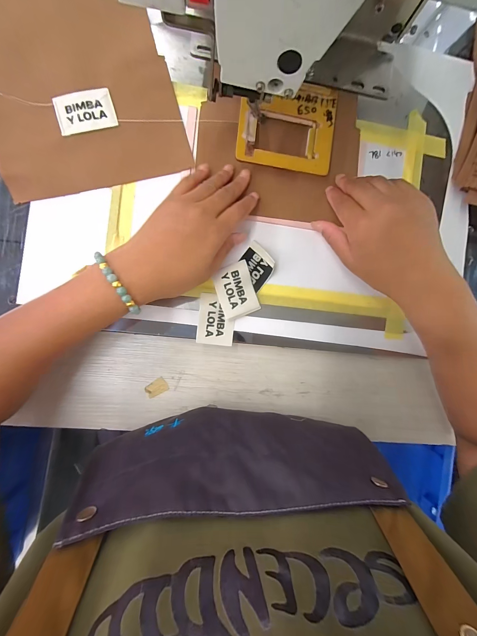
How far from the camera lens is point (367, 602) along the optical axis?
150mm

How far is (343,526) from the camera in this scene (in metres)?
0.182

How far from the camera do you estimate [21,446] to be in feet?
1.550

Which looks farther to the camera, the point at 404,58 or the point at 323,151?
the point at 404,58

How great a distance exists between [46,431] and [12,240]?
1.423 ft

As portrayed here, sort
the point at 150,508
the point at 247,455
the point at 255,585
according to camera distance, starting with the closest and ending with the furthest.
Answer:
1. the point at 255,585
2. the point at 150,508
3. the point at 247,455

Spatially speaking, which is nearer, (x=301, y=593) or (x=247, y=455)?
(x=301, y=593)

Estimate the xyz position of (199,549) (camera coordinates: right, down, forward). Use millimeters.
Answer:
(-25, 151, 166)

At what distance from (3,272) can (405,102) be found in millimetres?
505

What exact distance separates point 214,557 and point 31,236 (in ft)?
1.091

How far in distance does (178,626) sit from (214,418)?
134 millimetres

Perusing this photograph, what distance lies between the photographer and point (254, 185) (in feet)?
0.968

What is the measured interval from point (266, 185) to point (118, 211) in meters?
0.169

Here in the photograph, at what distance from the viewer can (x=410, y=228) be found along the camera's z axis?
0.748 feet

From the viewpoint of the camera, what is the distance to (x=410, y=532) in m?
0.175

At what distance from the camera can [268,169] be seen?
0.968ft

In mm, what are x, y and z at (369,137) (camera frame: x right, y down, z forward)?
(161, -220, 310)

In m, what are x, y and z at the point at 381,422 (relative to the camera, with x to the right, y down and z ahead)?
(0.186, 0.136, 0.330)

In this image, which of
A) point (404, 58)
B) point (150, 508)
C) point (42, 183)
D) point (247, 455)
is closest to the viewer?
point (150, 508)

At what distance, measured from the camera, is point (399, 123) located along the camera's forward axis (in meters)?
0.315

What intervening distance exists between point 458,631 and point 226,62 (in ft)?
1.273

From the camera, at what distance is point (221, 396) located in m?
0.309
